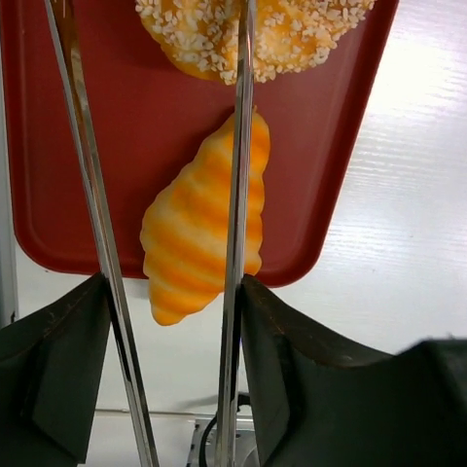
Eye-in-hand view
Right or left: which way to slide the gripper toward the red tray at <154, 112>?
Left.
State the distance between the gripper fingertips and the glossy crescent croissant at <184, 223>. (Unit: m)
0.085 m.
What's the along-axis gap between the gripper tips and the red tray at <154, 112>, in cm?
13.3 cm.
